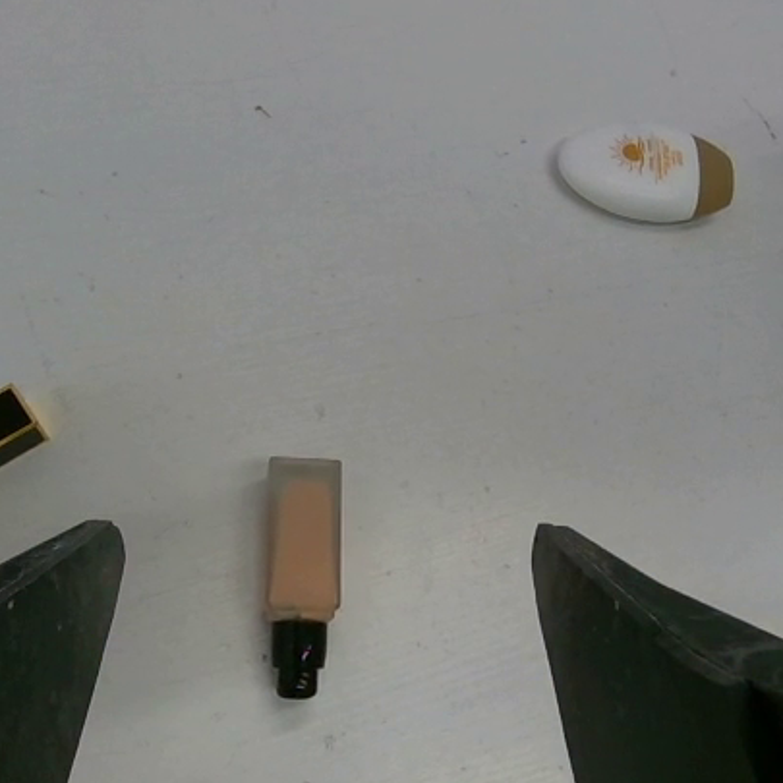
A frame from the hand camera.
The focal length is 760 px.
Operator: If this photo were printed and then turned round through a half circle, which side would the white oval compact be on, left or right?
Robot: left
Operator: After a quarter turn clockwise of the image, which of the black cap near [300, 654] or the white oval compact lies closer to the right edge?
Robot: the white oval compact
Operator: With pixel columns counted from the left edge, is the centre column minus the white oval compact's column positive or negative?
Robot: negative
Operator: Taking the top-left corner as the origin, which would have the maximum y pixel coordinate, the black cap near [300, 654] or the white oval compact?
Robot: the black cap
